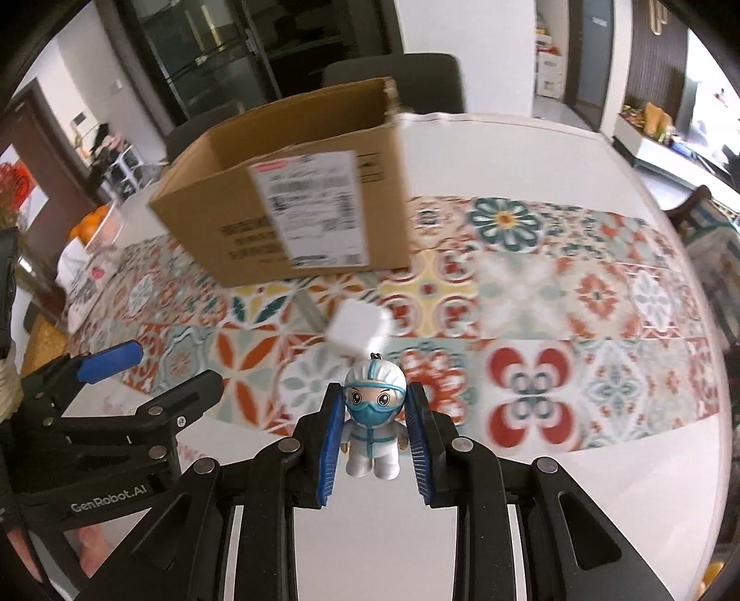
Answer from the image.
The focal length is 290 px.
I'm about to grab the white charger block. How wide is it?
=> 4.8 cm
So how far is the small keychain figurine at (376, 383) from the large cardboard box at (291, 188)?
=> 15.9 cm
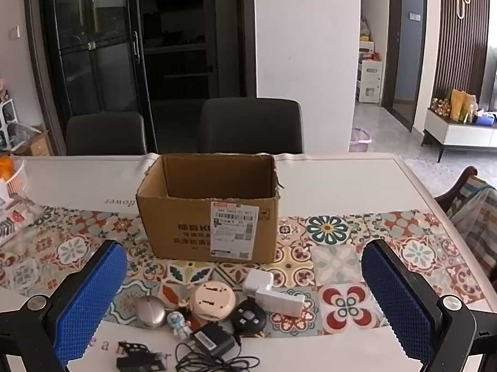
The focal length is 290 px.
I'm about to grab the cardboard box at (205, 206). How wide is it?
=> 22.9 cm
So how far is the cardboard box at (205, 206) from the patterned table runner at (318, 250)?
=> 24.6 cm
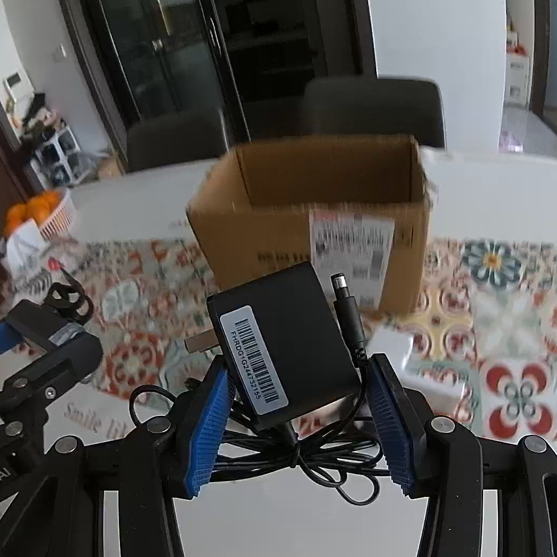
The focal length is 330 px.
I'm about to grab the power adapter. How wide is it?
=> 4.0 cm
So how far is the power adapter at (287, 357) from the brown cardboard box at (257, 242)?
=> 22.3 cm
